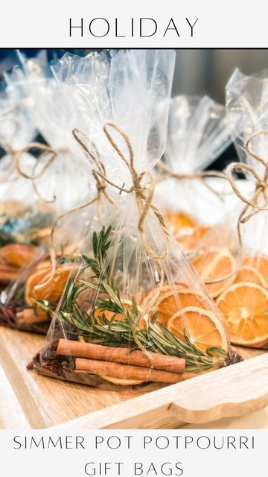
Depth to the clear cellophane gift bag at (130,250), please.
roughly 19.5 inches
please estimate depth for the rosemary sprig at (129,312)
roughly 18.8 inches
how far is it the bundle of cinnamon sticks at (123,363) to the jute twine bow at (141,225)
roughly 3.9 inches
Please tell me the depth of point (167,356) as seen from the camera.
roughly 18.7 inches
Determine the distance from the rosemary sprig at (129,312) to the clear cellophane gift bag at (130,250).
roughly 1.8 inches
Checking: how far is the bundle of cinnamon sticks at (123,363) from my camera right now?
roughly 18.7 inches
